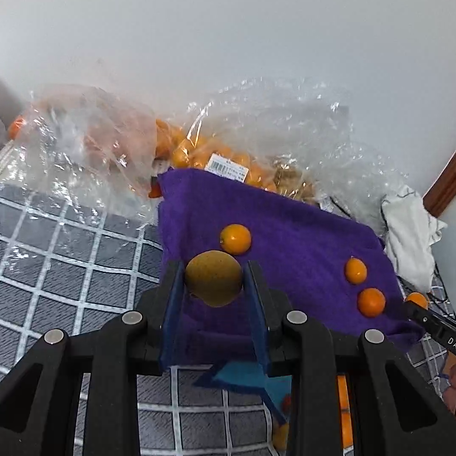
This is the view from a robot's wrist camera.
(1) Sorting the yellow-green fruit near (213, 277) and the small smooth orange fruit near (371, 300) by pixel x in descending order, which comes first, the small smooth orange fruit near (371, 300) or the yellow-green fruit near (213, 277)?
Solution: The small smooth orange fruit.
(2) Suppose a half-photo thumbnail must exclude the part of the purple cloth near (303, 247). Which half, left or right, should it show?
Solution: Left.
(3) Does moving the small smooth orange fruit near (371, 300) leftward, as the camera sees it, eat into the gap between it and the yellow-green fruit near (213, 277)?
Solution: Yes.
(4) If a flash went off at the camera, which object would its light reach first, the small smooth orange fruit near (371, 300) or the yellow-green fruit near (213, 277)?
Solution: The yellow-green fruit.
